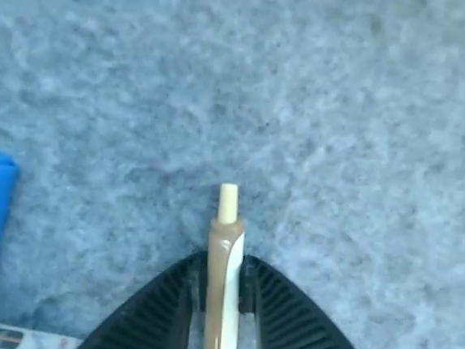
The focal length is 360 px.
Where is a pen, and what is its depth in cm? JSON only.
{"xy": [224, 235], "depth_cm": 12.1}
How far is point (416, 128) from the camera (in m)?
0.127
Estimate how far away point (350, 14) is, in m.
0.122
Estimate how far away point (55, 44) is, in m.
0.120
